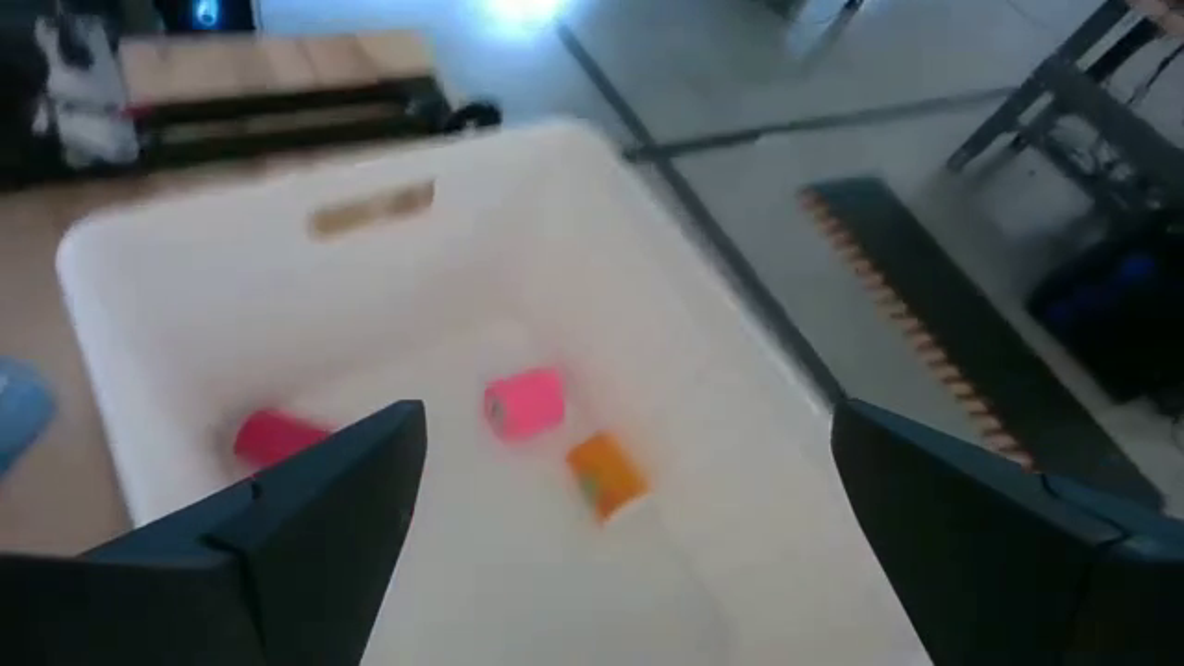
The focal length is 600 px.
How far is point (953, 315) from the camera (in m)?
1.94
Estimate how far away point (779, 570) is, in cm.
39.7
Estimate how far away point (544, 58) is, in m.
2.12
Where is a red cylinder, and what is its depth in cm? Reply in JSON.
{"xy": [278, 439], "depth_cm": 42.1}
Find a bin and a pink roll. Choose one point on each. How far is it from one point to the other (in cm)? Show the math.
Bin: pixel (167, 241), depth ≈ 29.8 cm
Pink roll: pixel (524, 402), depth ≈ 47.6 cm
Offset across the image ≈ 18.8 cm
Depth offset = 47.6 − 29.8 = 17.8 cm
Straight-line distance = √(offset across the image² + depth offset²) = √(18.8² + 17.8²) = 25.9 cm
